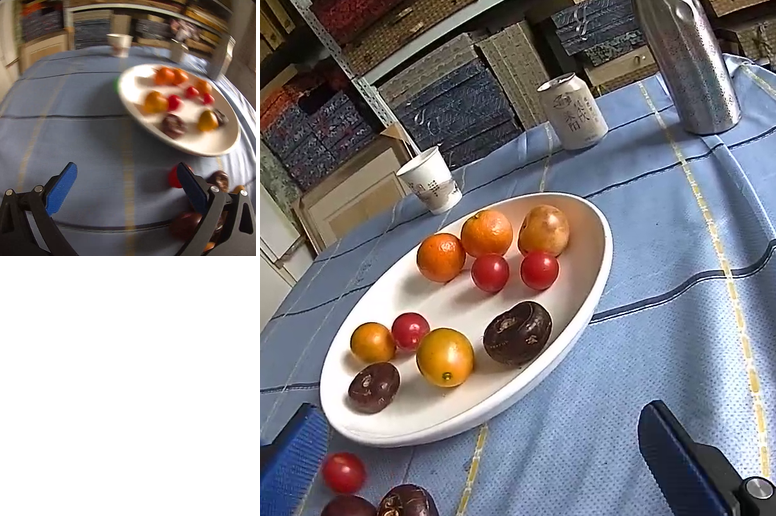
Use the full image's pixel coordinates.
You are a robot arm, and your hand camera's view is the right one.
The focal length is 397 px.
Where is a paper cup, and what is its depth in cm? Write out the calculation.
Pixel: (433, 181)
Edges: (412, 192), (450, 172)
Apparent span = √((450 - 412)² + (192 - 172)²) = 43 px
Actual span ≈ 6.1 cm
Distance = focal length × actual span / apparent span = 397 × 6.1 / 43 = 56.3 cm
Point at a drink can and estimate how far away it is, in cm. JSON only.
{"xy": [572, 112], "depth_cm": 42.6}
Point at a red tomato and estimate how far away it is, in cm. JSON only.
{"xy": [345, 472], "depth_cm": 22.4}
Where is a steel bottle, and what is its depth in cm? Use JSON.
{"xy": [678, 35], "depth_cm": 27.5}
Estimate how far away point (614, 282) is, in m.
0.26
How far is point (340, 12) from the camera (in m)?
1.00
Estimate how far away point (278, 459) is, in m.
0.08
